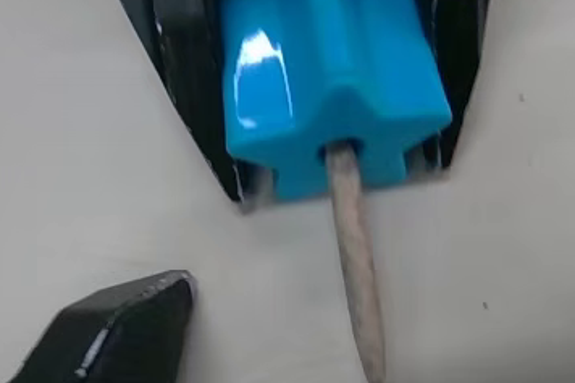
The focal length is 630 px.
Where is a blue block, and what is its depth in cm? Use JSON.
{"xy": [331, 62], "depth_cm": 8.6}
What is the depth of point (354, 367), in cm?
9.7
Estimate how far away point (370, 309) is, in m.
0.096
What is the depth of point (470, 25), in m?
0.096
